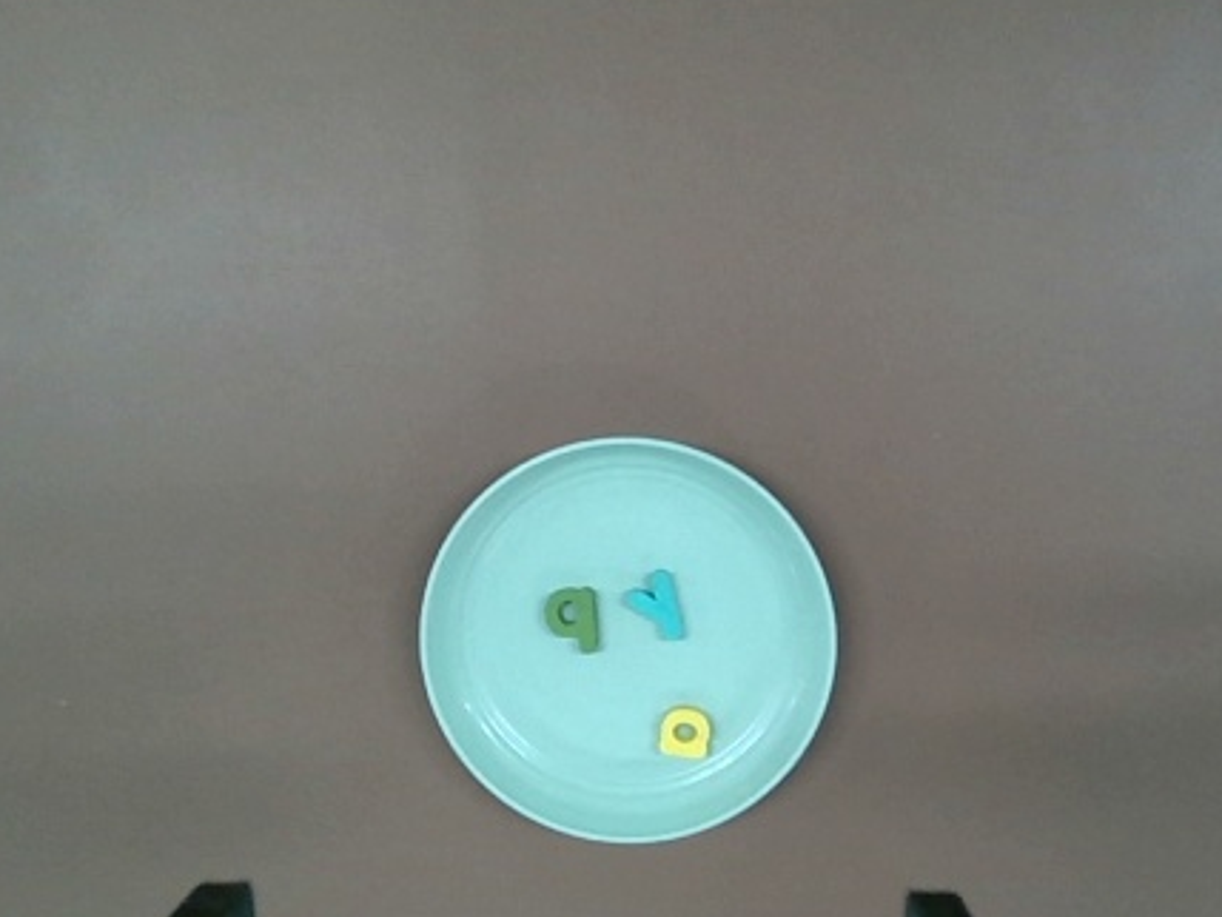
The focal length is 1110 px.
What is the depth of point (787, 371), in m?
0.530
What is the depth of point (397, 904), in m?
0.577
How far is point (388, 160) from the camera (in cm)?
52.3
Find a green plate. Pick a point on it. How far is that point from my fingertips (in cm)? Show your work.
Where the fingertips would meet: pixel (589, 915), depth ≈ 16.4 cm
Green plate: pixel (499, 741), depth ≈ 55.2 cm
Ahead = object depth − fingertip depth = 55.2 − 16.4 = 38.8 cm
Right of the fingertips ≈ -7.0 cm
Down from the fingertips ≈ 5.4 cm
Total distance = √(ahead² + right² + down²) = √(38.8² + (-7.0)² + 5.4²) = 39.8 cm
